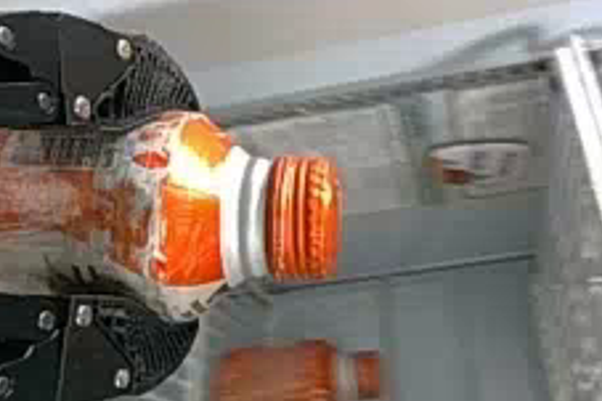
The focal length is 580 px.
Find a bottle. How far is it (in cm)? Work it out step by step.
Position in the image: (285, 389)
Edges: (214, 395), (379, 374)
Size in pixels = √((379 − 214)² + (395 − 374)²) = 166 px
Actual size ≈ 12.6 cm
Distance = focal length × actual size / size in pixels = 580 × 12.6 / 166 = 44.0 cm
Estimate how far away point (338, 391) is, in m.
0.429
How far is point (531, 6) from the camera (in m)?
0.300
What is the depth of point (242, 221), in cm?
14.8
